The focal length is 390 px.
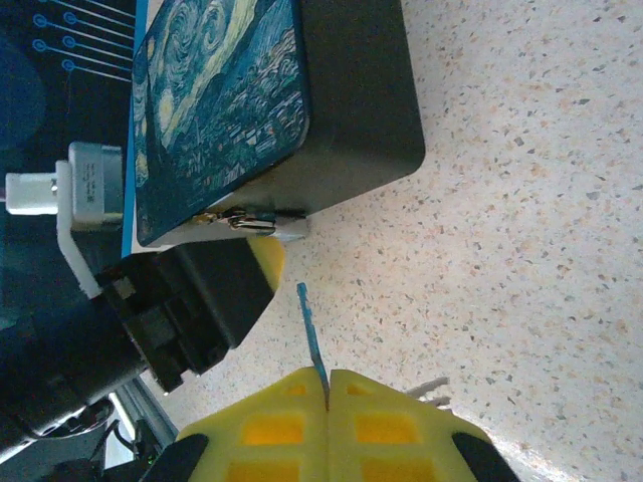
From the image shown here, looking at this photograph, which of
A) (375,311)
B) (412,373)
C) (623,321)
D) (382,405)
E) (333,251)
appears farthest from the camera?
(333,251)

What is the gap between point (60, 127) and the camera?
25.71 inches

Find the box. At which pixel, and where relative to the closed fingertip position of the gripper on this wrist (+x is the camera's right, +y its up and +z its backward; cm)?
(302, 111), offset (-0.9, 8.6, -5.8)

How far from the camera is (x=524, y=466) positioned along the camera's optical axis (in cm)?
17.5

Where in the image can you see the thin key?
(309, 332)

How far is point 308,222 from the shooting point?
0.971 ft

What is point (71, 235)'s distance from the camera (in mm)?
199

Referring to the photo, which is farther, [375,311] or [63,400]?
[375,311]

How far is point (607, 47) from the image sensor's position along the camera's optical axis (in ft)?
0.506

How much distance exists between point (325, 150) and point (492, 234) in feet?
0.300

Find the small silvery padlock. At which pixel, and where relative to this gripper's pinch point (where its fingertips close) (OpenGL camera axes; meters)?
[259, 224], offset (-0.042, 0.048, -0.157)

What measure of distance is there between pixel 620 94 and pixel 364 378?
152mm

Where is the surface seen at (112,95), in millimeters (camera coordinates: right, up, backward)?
(-376, 266, -694)

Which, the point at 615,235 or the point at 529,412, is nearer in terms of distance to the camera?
the point at 615,235

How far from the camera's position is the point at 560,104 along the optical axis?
16.7 cm

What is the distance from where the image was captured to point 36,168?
642 millimetres

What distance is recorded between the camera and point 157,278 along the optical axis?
0.646ft

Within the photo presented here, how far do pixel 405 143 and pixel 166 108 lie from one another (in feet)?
0.553

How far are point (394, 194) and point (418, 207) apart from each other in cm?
1.9

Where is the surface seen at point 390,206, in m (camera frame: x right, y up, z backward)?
(0.040, 0.023, -0.237)
